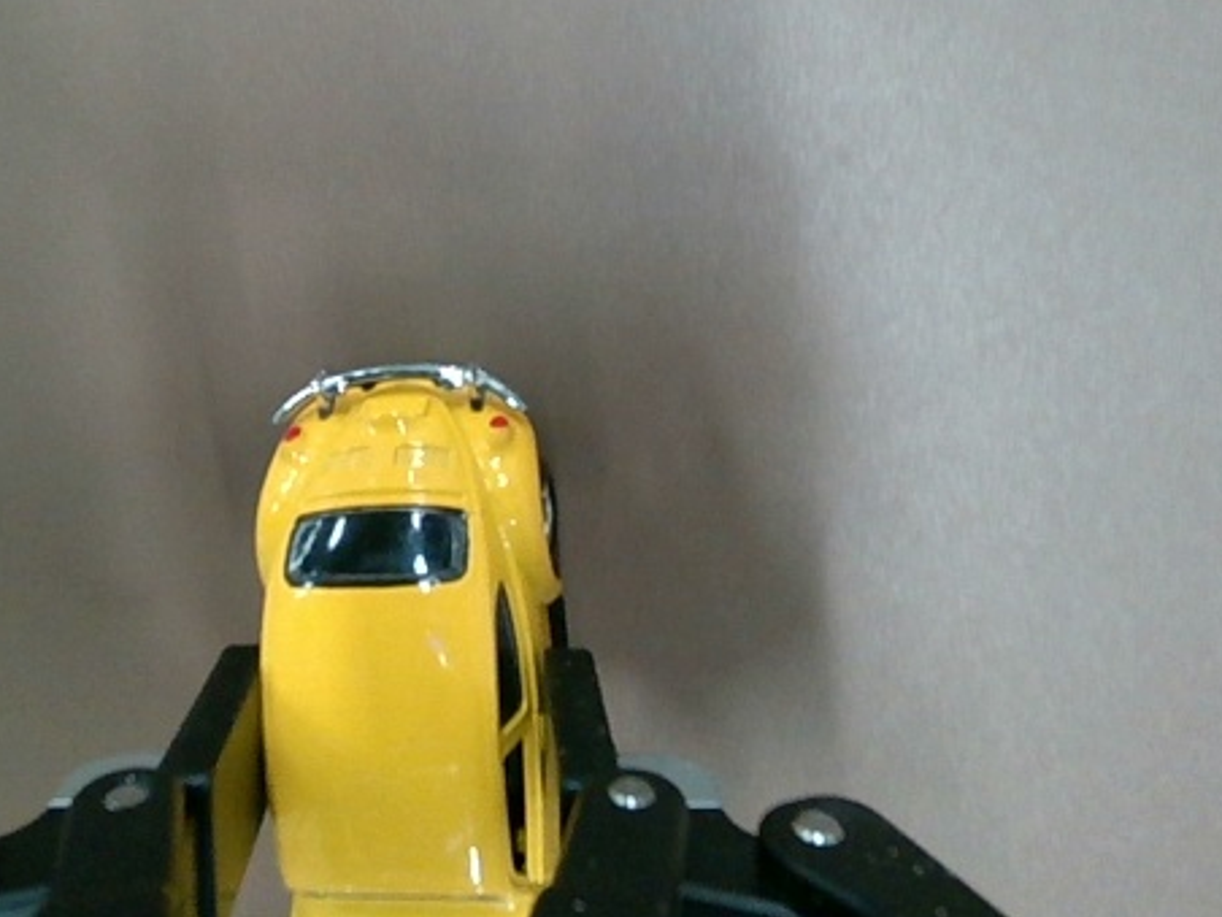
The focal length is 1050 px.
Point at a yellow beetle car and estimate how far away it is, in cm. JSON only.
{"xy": [404, 509], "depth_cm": 14.0}
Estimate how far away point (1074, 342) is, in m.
0.155
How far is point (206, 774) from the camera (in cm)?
12.5
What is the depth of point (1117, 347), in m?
0.153
